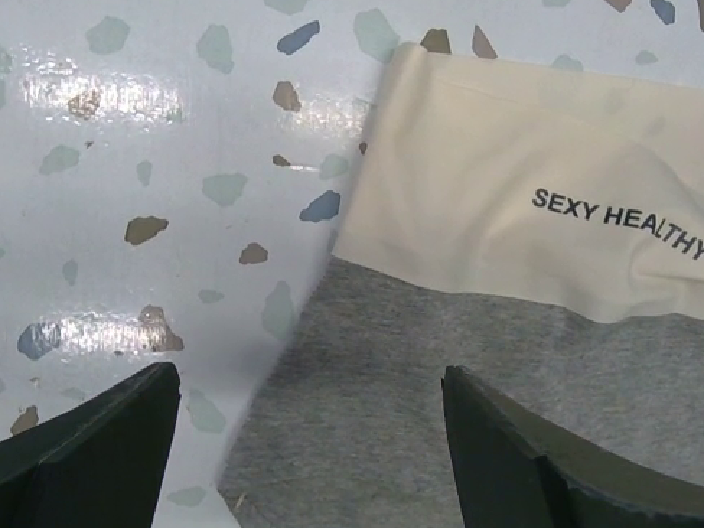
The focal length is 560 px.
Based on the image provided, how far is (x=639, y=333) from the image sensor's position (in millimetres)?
225

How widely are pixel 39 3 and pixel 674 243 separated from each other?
23.1cm

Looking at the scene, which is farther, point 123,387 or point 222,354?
point 222,354

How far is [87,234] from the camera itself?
0.190m

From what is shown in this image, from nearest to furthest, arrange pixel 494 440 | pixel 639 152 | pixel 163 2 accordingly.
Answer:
pixel 494 440 < pixel 163 2 < pixel 639 152

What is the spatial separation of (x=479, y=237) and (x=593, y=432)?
9.5 centimetres

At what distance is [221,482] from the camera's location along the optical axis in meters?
0.208

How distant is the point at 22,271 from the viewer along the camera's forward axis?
188mm

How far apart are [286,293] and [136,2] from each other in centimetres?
10.8

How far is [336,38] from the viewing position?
0.195m

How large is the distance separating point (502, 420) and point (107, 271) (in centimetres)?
14.6

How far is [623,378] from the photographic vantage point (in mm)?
226

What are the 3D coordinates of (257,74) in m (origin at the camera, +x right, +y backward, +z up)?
(-0.032, -0.192, 0.064)

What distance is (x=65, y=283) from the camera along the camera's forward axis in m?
0.191

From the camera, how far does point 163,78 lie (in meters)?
0.188

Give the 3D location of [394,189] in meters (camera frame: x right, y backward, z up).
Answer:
(0.015, -0.204, 0.027)

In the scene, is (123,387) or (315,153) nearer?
(123,387)

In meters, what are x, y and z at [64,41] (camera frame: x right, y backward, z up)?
(-0.093, -0.182, 0.072)

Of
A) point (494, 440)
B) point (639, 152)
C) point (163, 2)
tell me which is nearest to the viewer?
point (494, 440)

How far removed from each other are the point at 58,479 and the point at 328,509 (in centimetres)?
15.3

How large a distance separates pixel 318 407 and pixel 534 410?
0.086 m

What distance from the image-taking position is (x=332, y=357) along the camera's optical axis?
208 millimetres

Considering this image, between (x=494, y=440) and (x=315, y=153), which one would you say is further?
(x=315, y=153)
